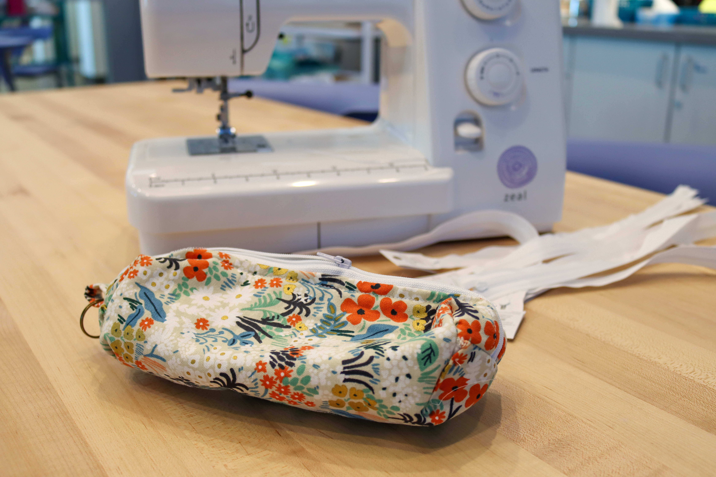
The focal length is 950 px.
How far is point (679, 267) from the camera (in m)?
0.670
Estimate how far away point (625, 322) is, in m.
0.593
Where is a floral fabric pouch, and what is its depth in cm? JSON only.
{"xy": [303, 332], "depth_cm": 51.3}
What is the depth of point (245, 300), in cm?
52.5
